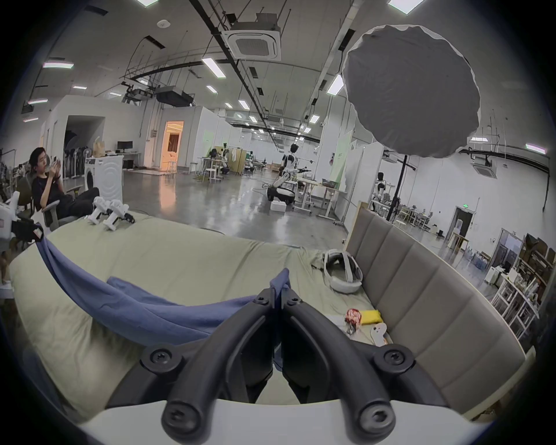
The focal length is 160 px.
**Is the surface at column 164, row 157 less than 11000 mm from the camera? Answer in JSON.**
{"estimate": true}

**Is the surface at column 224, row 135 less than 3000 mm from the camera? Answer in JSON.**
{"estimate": false}

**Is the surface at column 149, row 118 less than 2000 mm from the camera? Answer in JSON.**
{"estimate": false}

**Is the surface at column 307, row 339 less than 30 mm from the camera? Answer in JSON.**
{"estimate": false}

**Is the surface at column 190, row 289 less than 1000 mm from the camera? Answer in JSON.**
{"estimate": true}

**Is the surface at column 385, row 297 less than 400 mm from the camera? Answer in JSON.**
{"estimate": false}

